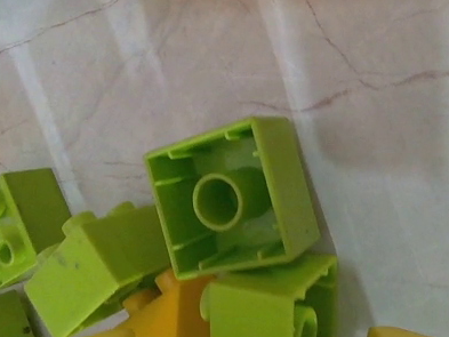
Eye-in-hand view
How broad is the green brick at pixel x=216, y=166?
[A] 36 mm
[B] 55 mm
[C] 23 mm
[A] 36 mm
